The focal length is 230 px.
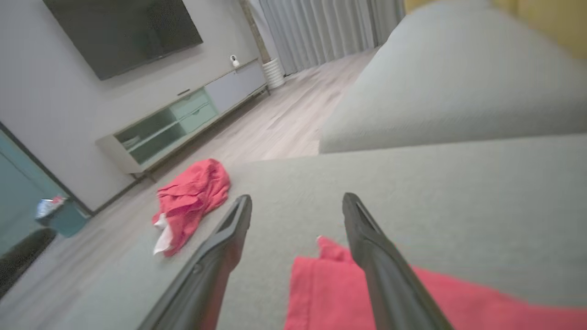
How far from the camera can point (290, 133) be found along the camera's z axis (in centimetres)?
165.1

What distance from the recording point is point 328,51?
11.321 ft

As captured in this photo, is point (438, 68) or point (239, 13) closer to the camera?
point (438, 68)

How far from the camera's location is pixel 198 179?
0.43m

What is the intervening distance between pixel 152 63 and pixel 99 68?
51.5cm

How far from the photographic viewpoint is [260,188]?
1.321 ft

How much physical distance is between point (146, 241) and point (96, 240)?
1.46 metres

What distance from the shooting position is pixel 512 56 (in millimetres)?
479

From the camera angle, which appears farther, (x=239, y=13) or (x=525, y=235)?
(x=239, y=13)

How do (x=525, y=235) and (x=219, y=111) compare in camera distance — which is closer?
(x=525, y=235)

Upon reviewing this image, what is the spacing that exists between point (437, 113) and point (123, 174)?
2440 millimetres

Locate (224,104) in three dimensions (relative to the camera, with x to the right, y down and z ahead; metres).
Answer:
(-0.769, -0.874, 2.485)

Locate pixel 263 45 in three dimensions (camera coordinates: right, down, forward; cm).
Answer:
(-42.4, -196.6, 318.2)

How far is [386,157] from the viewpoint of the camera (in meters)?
0.34

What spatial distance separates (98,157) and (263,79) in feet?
6.75

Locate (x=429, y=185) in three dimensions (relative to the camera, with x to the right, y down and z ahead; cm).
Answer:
(15.0, 0.2, 24.9)

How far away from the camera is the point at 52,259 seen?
148.3 centimetres

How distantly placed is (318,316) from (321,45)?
398.4cm

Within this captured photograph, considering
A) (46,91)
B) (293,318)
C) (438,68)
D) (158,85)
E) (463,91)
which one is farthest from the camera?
(158,85)

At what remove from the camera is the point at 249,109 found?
113.36 inches

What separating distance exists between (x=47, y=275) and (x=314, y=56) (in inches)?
154.03

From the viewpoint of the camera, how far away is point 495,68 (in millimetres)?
453

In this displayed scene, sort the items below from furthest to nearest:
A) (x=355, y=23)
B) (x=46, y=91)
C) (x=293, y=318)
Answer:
(x=355, y=23) > (x=46, y=91) > (x=293, y=318)
